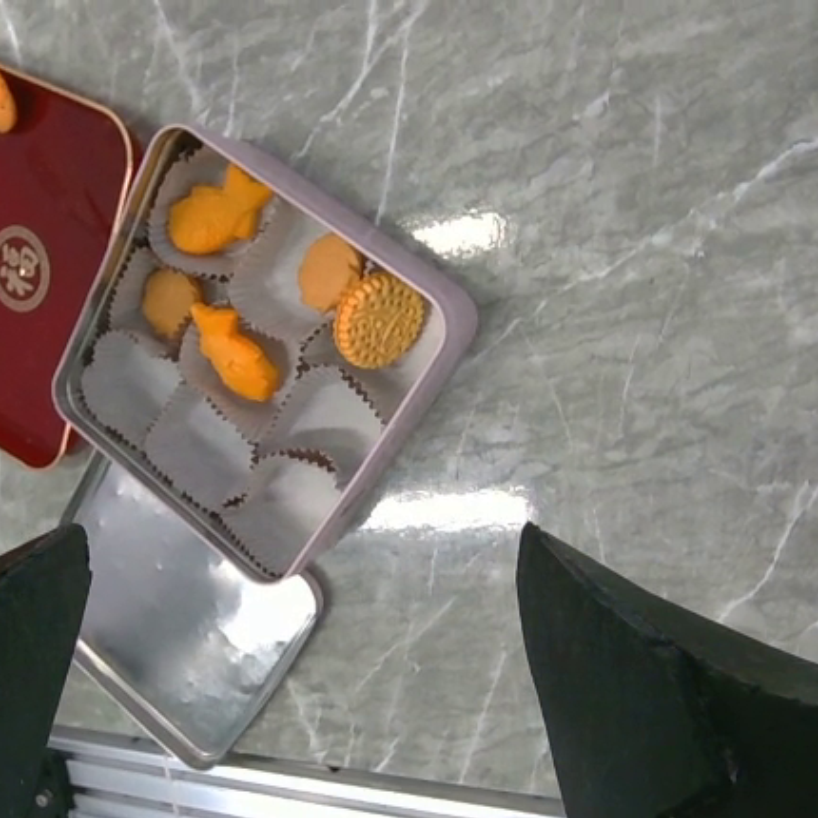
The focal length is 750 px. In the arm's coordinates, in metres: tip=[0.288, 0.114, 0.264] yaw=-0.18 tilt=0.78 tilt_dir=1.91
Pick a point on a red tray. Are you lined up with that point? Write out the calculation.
Red tray: pixel (33, 200)
Going straight down, the gripper lands at: (546, 388)
Error right in the image: about -0.328 m
Error up in the image: about 0.107 m
Image right, in the arm's axes = (cos(yaw), sin(yaw)) = (cos(-0.18), sin(-0.18)) = (0.984, -0.179)
Image up, in the arm's axes = (-sin(yaw), cos(yaw)) = (0.179, 0.984)
Move = error right * image right + error up * image up = -0.328 * (0.984, -0.179) + 0.107 * (0.179, 0.984) = (-0.304, 0.164) m
Goal = tip + move = (0.288, 0.114) + (-0.304, 0.164) = (-0.016, 0.278) m
Length of the move = sqrt((-0.304)^2 + 0.164^2) = 0.345 m
Lined up (within 0.02 m)? 0.345 >= 0.02, so no
